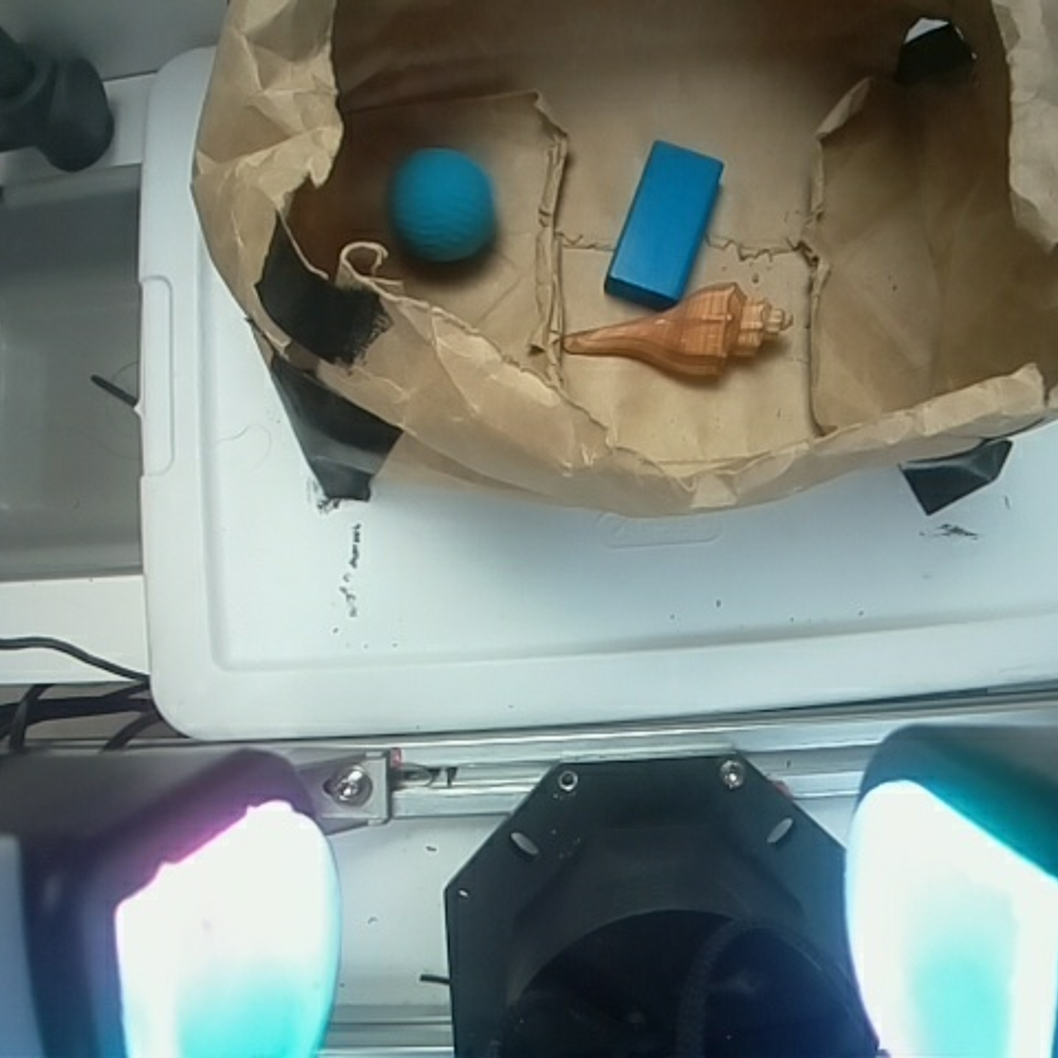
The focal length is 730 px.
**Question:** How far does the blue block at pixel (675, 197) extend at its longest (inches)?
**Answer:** 2.5 inches

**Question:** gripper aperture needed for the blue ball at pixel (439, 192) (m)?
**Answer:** 0.041 metres

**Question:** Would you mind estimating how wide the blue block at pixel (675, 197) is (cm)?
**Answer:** 3.0 centimetres

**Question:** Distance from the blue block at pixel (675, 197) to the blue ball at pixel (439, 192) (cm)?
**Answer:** 9.1 centimetres

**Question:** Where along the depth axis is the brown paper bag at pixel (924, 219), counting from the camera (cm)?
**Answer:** 29.1 centimetres

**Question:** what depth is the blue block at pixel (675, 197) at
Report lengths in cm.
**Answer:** 28.1 centimetres

